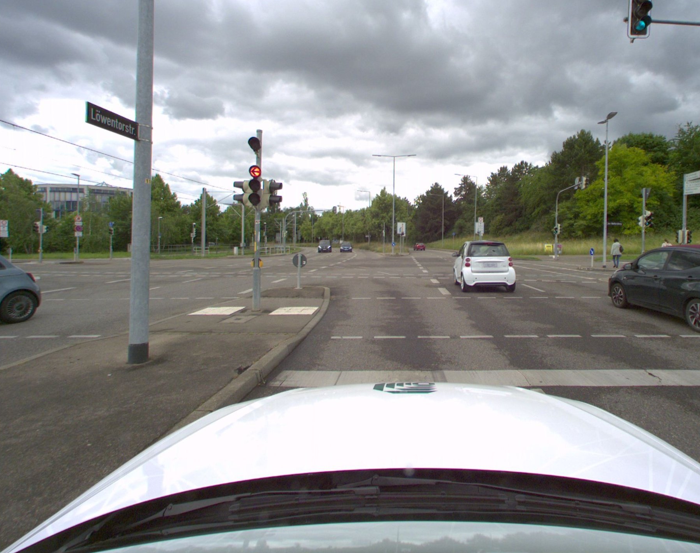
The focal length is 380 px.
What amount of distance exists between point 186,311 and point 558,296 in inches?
362

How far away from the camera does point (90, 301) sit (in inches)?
438

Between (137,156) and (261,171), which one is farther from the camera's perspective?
(261,171)

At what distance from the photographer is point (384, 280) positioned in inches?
578

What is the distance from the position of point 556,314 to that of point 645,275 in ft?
6.33

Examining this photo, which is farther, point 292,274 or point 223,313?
point 292,274

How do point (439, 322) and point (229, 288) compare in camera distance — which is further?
point (229, 288)

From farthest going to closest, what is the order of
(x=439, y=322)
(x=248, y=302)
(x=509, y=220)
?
(x=509, y=220), (x=248, y=302), (x=439, y=322)

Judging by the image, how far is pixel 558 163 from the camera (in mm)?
49134

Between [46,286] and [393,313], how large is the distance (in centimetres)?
729

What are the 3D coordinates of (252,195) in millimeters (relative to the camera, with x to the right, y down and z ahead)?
(-2034, -1737, 8295)

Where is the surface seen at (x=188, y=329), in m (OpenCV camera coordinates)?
(-2.71, 0.87, 7.01)

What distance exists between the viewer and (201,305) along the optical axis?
9.75 m

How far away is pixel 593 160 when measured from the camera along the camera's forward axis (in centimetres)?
4665

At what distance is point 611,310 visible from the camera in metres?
7.50

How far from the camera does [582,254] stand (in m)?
34.0

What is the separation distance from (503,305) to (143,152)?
24.5 ft

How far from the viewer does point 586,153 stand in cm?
4526

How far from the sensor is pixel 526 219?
62955 mm

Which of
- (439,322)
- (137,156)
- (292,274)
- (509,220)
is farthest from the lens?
(509,220)

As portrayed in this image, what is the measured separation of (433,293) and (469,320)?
12.3 ft

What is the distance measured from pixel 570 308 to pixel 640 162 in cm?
4962

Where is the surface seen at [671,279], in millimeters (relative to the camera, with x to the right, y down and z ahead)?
(5802, 87, 6117)
